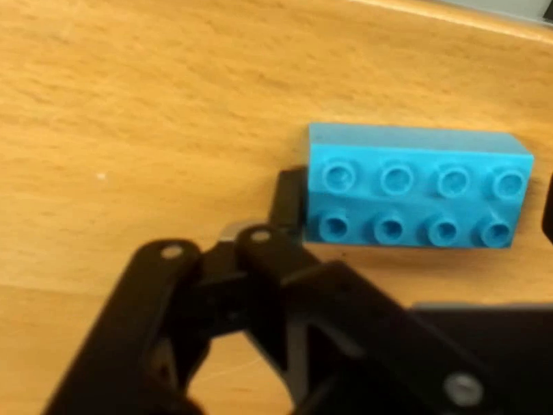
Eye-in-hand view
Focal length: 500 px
the blue block at column 420, row 195 grasp width ... 1.5 in.
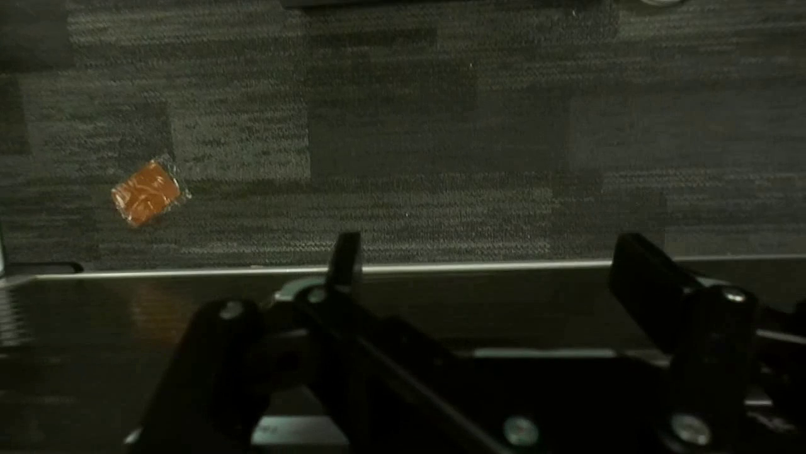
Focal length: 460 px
the orange packet at column 146, row 193 grasp width ... 4.3 in.
